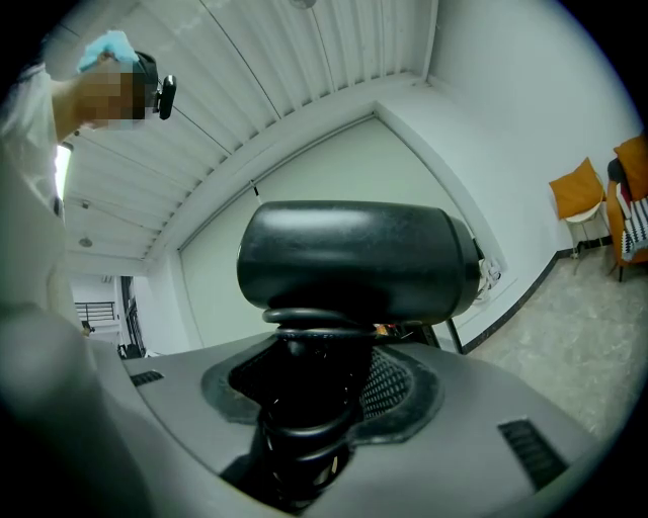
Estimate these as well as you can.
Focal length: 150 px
farther from viewpoint the surface at x=323, y=258 vs the surface at x=281, y=120: surface at x=281, y=120
farther from viewpoint the surface at x=227, y=227 vs the surface at x=267, y=148: surface at x=227, y=227
farther from viewpoint the surface at x=189, y=175 vs the surface at x=214, y=208: surface at x=214, y=208
depth to the surface at x=221, y=233 (m): 1.82
